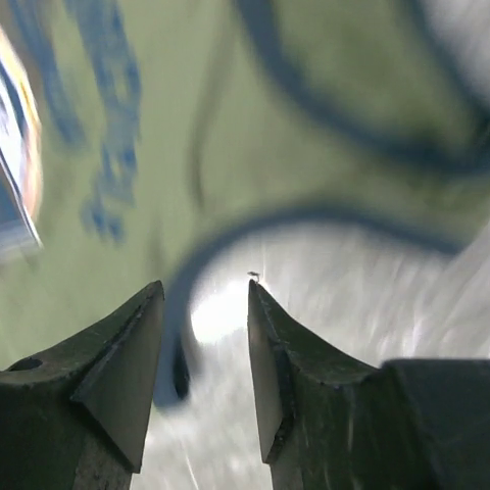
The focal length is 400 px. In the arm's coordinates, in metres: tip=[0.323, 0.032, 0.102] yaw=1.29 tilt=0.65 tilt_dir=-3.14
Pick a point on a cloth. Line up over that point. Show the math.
Cloth: at (82, 148)
Going straight down, the gripper lands at: (245, 234)
Offset right in the picture ≈ -0.101 m
Offset up in the picture ≈ 0.050 m
Picture right, in the arm's axes = (cos(yaw), sin(yaw)) = (cos(1.29), sin(1.29)) = (0.277, 0.961)
Picture up, in the arm's axes = (-sin(yaw), cos(yaw)) = (-0.961, 0.277)
Move = offset right × picture right + offset up × picture up = -0.101 × (0.277, 0.961) + 0.050 × (-0.961, 0.277) = (-0.076, -0.083) m
New position = tip + move = (0.323, 0.032) + (-0.076, -0.083) = (0.247, -0.051) m
Length of the move = √((-0.076)² + (-0.083)²) = 0.113 m
Lined up before moving (within 0.02 m)? 0.113 ≥ 0.02, so no
